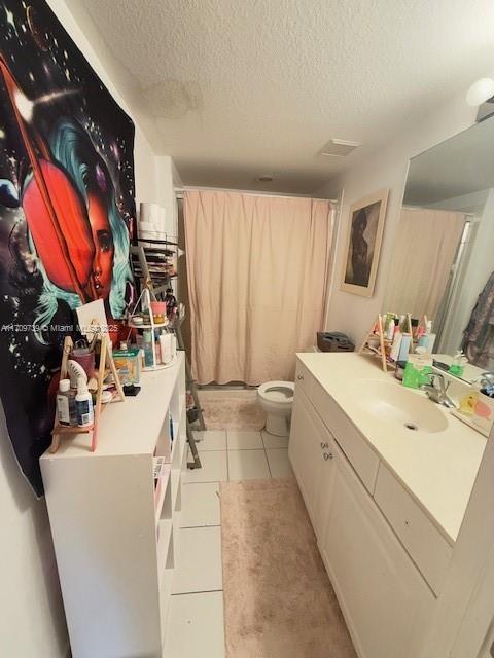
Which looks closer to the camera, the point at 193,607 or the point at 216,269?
the point at 193,607

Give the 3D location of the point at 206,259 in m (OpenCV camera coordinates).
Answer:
(-0.35, -0.61, 2.22)

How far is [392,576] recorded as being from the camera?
2.38ft

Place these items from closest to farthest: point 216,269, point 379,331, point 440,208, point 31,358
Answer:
point 31,358 < point 440,208 < point 379,331 < point 216,269

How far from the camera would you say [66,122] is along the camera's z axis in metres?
0.75

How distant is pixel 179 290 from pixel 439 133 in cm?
218

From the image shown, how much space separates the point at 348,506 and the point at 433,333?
3.04 feet

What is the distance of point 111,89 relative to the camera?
112cm

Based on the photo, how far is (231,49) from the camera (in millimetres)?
957

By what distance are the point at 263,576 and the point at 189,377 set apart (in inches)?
44.3

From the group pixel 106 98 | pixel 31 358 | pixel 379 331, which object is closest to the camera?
pixel 31 358

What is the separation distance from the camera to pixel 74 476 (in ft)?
2.19

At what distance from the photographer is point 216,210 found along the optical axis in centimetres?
214

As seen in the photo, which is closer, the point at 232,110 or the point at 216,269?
the point at 232,110

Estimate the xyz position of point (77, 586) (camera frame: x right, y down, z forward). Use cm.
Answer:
(-49, 75, 74)

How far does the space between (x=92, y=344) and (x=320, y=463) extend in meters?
1.13

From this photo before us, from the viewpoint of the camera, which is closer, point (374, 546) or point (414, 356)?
point (374, 546)

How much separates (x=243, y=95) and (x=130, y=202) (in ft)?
2.41

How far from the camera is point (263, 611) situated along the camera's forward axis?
105 cm

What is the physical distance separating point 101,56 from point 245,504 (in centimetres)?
224

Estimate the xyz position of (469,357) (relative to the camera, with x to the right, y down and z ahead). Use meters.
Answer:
(0.96, 0.12, 1.10)

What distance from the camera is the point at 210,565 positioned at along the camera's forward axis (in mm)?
1212

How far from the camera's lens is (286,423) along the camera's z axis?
2.12 metres
